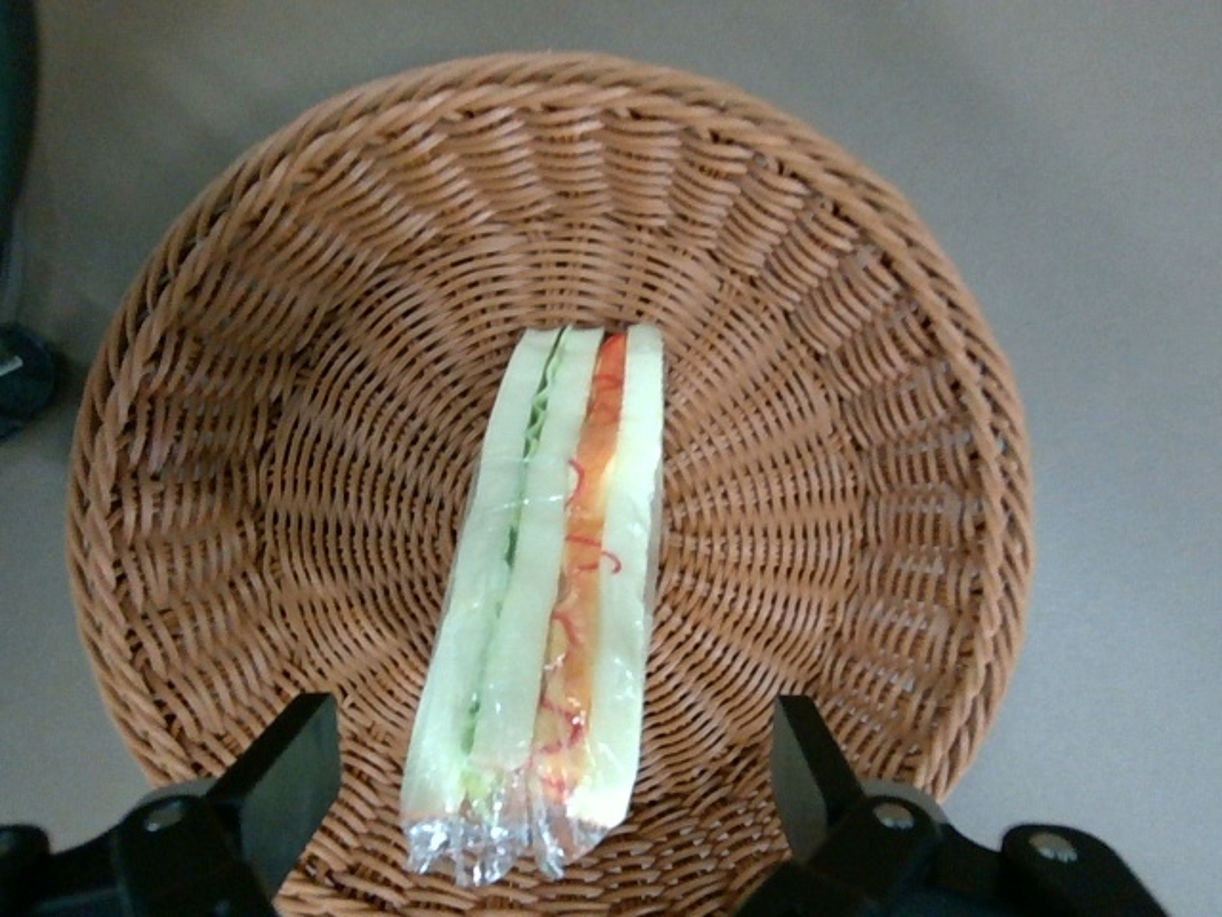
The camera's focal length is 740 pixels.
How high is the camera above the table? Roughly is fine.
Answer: 11 in
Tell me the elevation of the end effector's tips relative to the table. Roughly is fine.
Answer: 5 in
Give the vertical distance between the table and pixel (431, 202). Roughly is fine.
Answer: 1 in
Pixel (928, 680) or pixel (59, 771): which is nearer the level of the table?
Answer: Pixel (59, 771)
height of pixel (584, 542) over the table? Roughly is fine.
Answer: 4 in
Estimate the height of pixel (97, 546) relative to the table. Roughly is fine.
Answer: 2 in
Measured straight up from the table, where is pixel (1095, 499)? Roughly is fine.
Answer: 0 in
